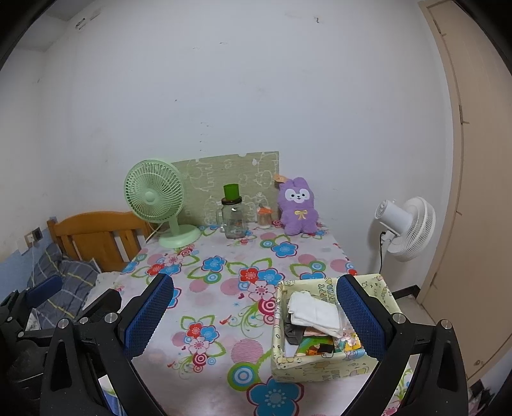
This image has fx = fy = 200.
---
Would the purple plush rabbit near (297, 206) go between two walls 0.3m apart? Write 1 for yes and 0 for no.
1

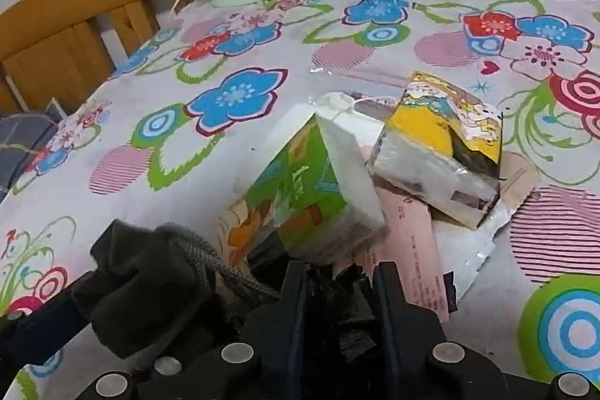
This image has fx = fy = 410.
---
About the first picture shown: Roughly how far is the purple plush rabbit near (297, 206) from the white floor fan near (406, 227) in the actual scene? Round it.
Roughly 0.47m

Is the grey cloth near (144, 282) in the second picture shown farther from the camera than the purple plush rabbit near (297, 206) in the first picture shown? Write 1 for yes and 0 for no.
0

